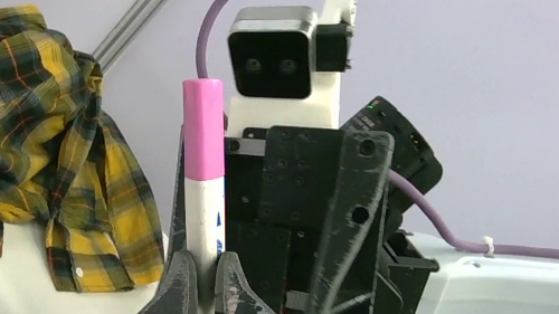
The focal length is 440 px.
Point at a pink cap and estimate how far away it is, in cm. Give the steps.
Position in the image: (202, 94)
Edge pixels: (204, 79), (204, 180)
Apparent size = 180 - 79 = 101 px
Physical size ≈ 3.0 cm
Depth = focal length × physical size / apparent size = 440 × 3.0 / 101 = 13.1 cm
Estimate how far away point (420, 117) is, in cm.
69.9
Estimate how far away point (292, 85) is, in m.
0.226
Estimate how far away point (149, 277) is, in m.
0.590
